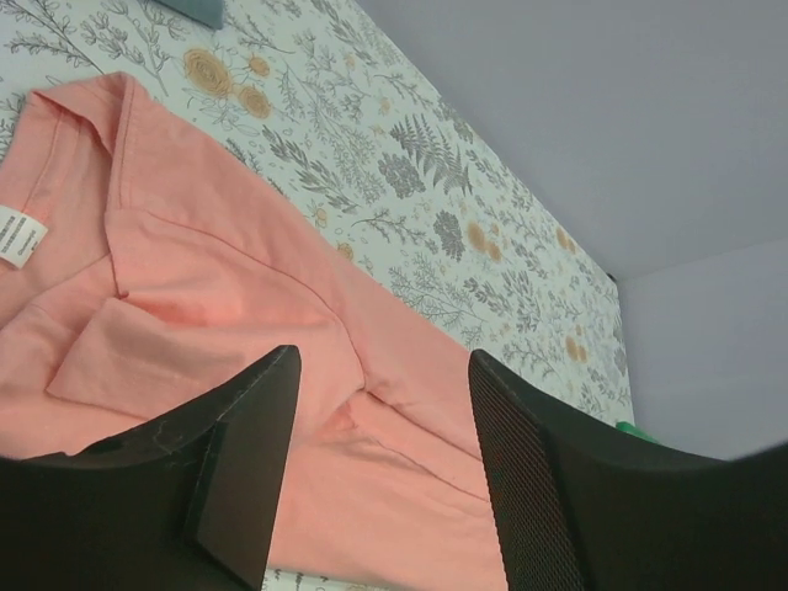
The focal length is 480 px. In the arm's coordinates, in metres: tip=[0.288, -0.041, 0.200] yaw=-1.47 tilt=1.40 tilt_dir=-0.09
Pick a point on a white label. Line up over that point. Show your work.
White label: at (22, 233)
Where the gripper would land: (139, 427)
Error right in the image ≈ -0.078 m
Error up in the image ≈ 0.084 m
Image right, in the arm's axes = (cos(yaw), sin(yaw)) = (cos(-1.47), sin(-1.47)) = (0.101, -0.995)
Image up, in the arm's axes = (-sin(yaw), cos(yaw)) = (0.995, 0.101)
Move = error right × image right + error up × image up = -0.078 × (0.101, -0.995) + 0.084 × (0.995, 0.101) = (0.076, 0.086) m
Goal = tip + move = (0.288, -0.041) + (0.076, 0.086) = (0.364, 0.045) m
Length of the move = √(0.076² + 0.086²) = 0.115 m
Lined up before the move (within 0.02 m)? 0.115 ≥ 0.02, so no
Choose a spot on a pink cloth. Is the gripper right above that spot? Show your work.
Pink cloth: at (174, 270)
Where the gripper would land: (139, 427)
Error right in the image ≈ -0.003 m
Error up in the image ≈ 0.093 m
Image right, in the arm's axes = (cos(yaw), sin(yaw)) = (cos(-1.47), sin(-1.47)) = (0.101, -0.995)
Image up, in the arm's axes = (-sin(yaw), cos(yaw)) = (0.995, 0.101)
Move = error right × image right + error up × image up = -0.003 × (0.101, -0.995) + 0.093 × (0.995, 0.101) = (0.092, 0.012) m
Goal = tip + move = (0.288, -0.041) + (0.092, 0.012) = (0.380, -0.029) m
Length of the move = √(0.092² + 0.012²) = 0.093 m
Lined up (within 0.02 m)? 0.093 ≥ 0.02, so no
